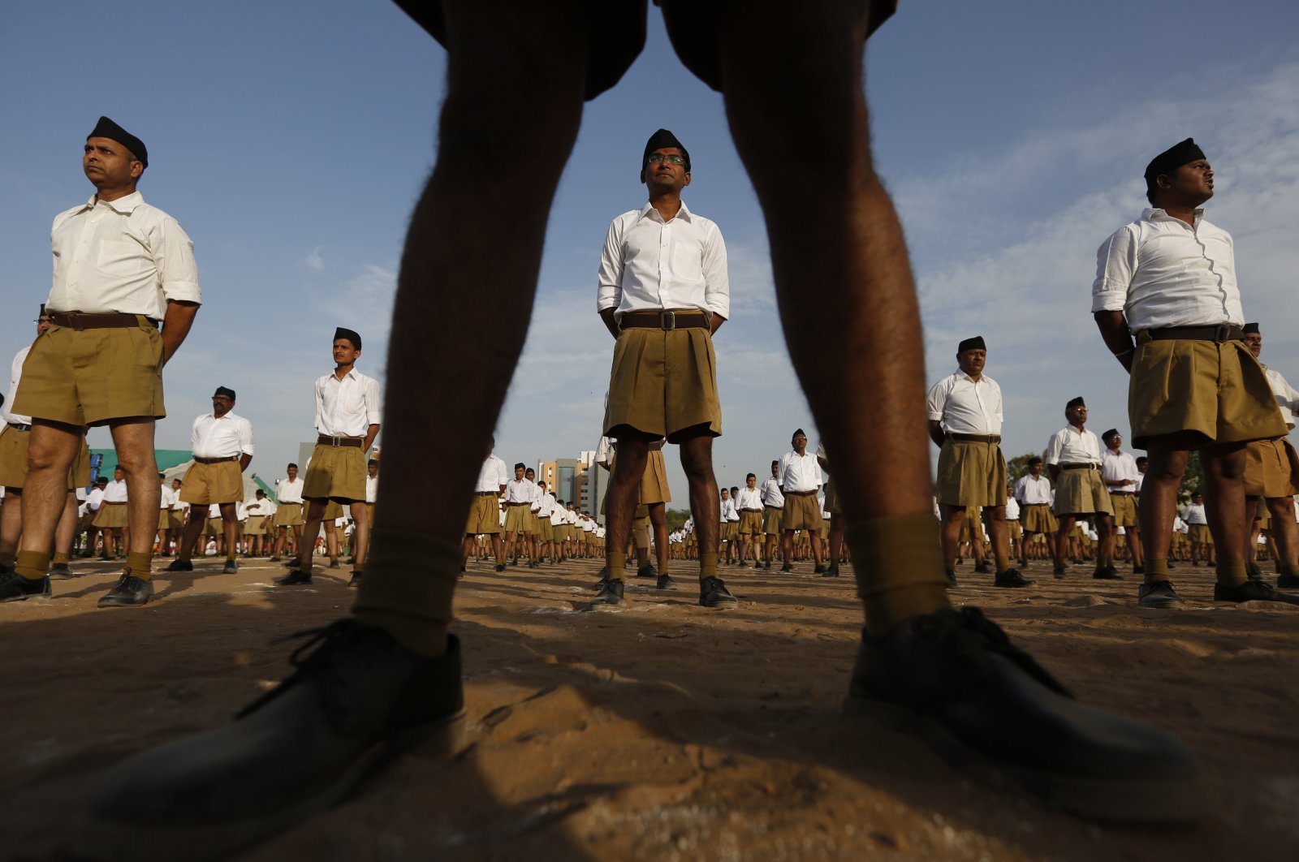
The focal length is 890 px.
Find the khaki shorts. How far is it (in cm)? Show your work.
Location: (1199, 394)
Opposite edges: (1130, 381), (1279, 411)
Size in the image = √((1279 - 1130)² + (411 - 381)²) = 152 px
Actual size ≈ 47.5 cm
Distance from the camera = focal length · actual size / size in the image = 890 · 47.5 / 152 = 278.1 cm
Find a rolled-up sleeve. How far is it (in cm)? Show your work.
Location: (175, 262)
Opposite edges: (164, 218), (186, 301)
Size in the image = √((186 - 164)² + (301 - 218)²) = 86 px
Actual size ≈ 29.2 cm
Distance from the camera = focal length · actual size / size in the image = 890 · 29.2 / 86 = 302.2 cm
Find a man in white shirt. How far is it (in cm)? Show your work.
Location: (662, 355)
Opposite edges: (666, 129), (701, 604)
Size in the image = √((701 - 666)² + (604 - 129)²) = 476 px
Actual size ≈ 172.3 cm
Distance from the camera = focal length · actual size / size in the image = 890 · 172.3 / 476 = 322.2 cm
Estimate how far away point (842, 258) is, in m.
1.082
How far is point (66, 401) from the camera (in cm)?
275.6
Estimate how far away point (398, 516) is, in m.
0.986
